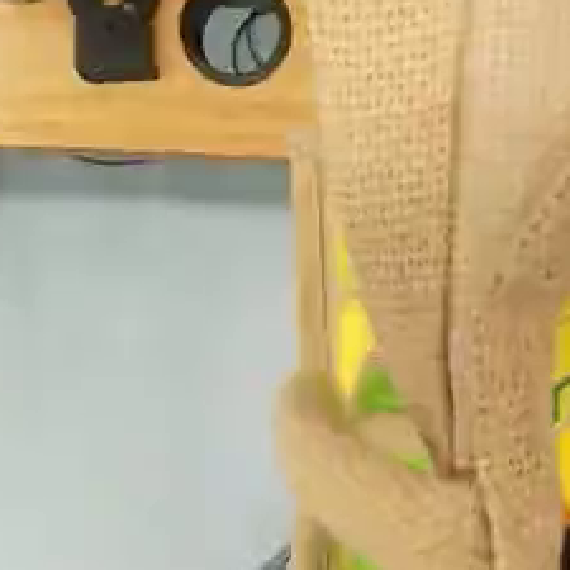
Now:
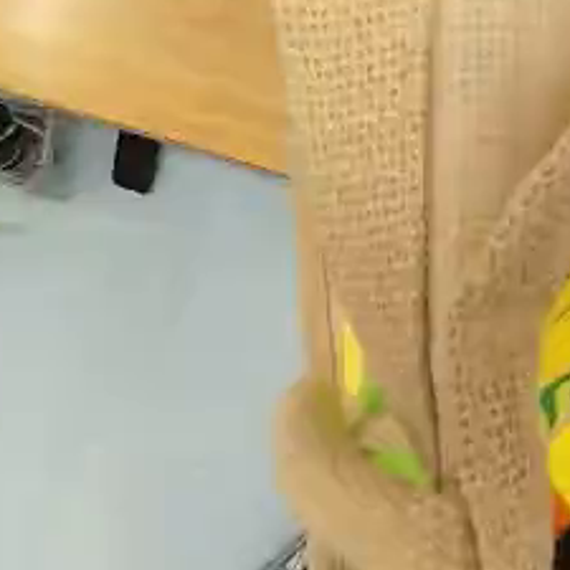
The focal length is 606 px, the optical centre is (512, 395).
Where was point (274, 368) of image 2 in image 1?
[143, 384]
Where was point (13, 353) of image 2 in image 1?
out of view
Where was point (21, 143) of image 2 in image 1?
out of view
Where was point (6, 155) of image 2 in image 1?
out of view
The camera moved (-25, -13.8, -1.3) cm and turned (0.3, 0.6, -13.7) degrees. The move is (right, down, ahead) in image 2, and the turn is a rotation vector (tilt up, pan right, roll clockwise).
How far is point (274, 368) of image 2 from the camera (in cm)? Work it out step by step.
In image 1: (143, 384)
Lens distortion: small
Corrected for the turn = (143, 384) rotated by (-0.3, -0.6, 13.7) degrees = (147, 299)
Shift in x = 147 - 274 = -127 px
Pixels from centre = 147 - 512 = -365 px
Depth = (focal length * move right - pixels from centre * move ahead) / shift = (606 * (-25) - (-365) * (-1.3)) / (-127) = (-15150 - 474.5) / (-127) = -15624.5 / (-127) = 123.0 cm
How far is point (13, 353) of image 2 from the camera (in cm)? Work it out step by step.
In image 1: out of view, so can't triangulate
Estimated depth ~ 120.5 cm
